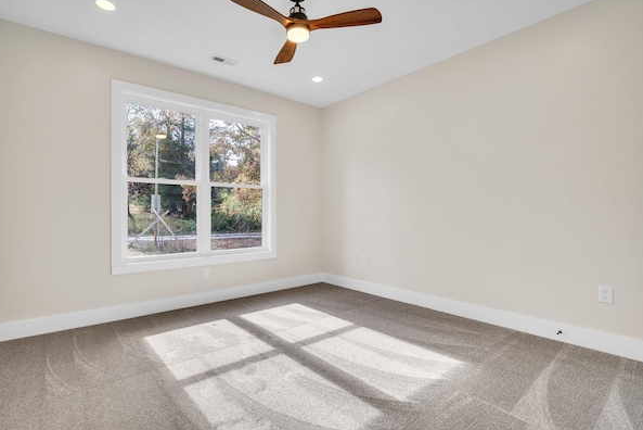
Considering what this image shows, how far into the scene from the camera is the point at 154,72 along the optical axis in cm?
352

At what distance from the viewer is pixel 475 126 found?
334cm

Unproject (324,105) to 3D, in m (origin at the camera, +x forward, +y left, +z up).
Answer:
(5.05, -0.04, 1.73)

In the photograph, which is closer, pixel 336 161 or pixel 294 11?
pixel 294 11

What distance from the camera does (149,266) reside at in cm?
343

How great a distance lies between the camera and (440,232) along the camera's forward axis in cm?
362

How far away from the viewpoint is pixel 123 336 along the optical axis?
2.78 meters

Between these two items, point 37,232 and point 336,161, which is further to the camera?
point 336,161

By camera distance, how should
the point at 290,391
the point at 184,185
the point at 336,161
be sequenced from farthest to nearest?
the point at 336,161, the point at 184,185, the point at 290,391

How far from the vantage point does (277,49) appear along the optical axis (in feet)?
10.9

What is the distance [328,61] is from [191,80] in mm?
1652

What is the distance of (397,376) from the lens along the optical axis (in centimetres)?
217

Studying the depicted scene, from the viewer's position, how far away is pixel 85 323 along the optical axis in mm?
3002

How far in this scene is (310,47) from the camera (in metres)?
3.25

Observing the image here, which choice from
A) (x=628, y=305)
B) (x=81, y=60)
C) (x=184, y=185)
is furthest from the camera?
(x=184, y=185)

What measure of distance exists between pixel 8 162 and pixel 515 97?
4.62m

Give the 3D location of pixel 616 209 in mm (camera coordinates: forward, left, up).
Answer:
(2517, -2275, 45)

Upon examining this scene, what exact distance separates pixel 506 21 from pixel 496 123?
2.85 ft

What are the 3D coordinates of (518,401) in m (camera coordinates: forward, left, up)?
(1.88, -1.16, -1.09)

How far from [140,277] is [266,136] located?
8.13ft

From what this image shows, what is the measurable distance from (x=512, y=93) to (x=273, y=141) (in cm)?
290

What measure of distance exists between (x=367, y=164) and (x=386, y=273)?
1503mm

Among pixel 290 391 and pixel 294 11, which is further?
pixel 294 11
